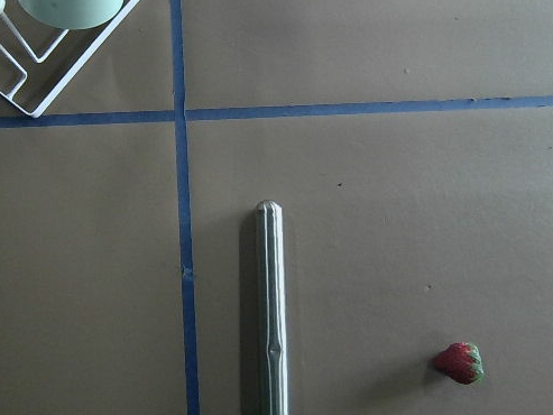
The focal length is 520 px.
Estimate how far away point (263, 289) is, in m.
0.424
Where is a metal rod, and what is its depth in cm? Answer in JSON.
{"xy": [270, 238], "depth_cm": 42.6}
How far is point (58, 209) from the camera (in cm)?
43.3
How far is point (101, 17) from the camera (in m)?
0.361
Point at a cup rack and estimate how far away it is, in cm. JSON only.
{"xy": [26, 58], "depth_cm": 44.6}
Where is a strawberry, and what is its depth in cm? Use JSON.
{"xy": [460, 361], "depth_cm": 41.4}
